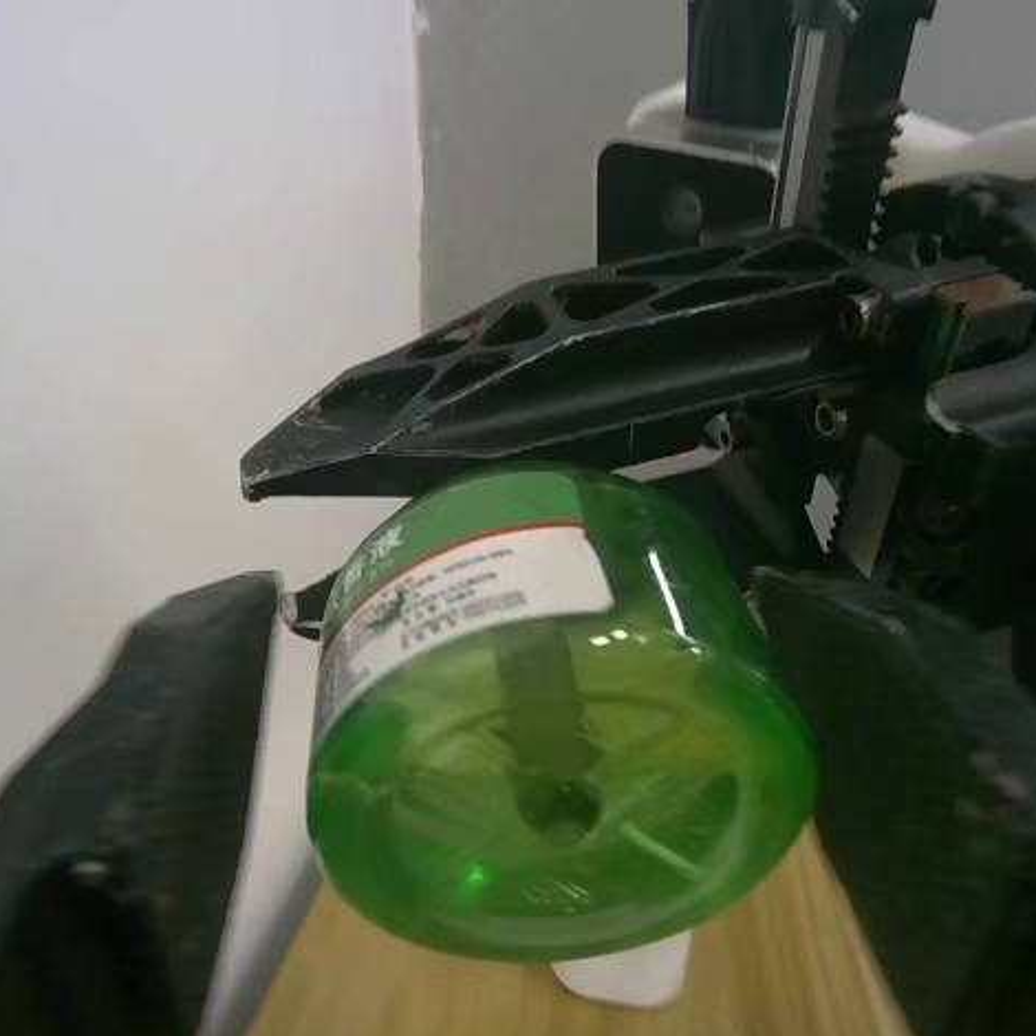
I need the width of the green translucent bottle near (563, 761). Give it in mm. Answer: Roughly 47 millimeters.
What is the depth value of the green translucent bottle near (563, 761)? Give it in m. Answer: Roughly 0.079 meters.
